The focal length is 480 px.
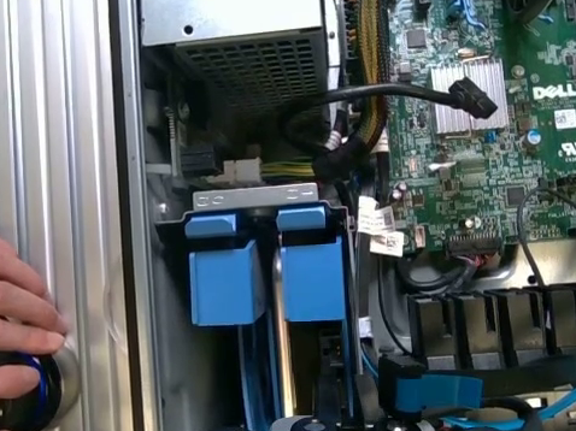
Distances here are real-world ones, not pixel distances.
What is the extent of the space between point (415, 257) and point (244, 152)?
0.13 m

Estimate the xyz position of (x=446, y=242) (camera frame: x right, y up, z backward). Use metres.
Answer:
(0.100, -0.017, -0.295)

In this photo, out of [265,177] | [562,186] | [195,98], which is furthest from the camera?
[562,186]

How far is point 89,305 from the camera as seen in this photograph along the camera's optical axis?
346 millimetres

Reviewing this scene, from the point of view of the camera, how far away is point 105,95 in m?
0.35

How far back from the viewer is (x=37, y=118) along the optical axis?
35.8cm

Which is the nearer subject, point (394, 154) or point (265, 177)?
point (265, 177)

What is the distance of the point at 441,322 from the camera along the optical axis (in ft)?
0.73

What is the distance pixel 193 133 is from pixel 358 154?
0.08 meters

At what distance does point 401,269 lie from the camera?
0.30 m

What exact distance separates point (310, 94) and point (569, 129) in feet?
0.59

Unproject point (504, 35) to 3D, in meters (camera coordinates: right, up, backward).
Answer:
(0.140, 0.117, -0.298)

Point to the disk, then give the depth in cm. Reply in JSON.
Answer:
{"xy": [278, 326], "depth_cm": 17.4}

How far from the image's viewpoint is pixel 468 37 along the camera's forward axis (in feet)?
0.99

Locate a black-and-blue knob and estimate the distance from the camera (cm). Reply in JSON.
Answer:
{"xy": [4, 399], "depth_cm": 29.0}

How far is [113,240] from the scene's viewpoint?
0.35m

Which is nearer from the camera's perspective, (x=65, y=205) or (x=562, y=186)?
(x=562, y=186)

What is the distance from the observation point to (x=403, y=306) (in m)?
0.31
